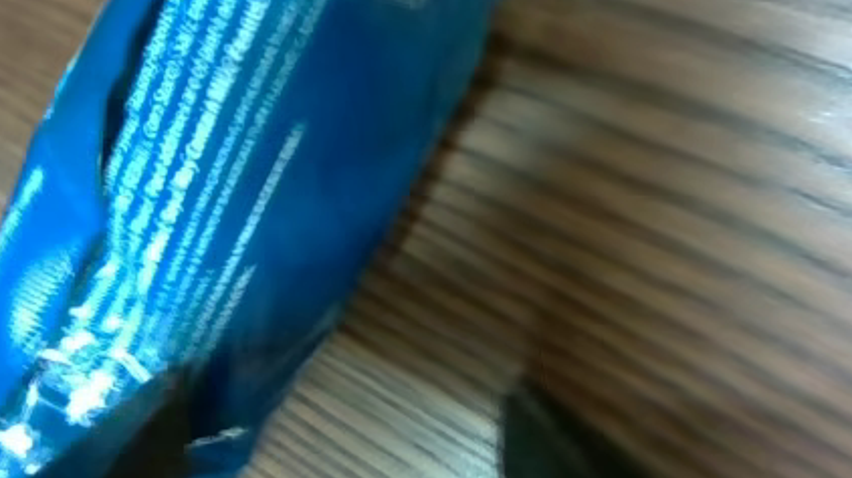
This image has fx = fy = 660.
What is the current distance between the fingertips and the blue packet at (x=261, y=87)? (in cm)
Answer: Close to 4.9 cm.
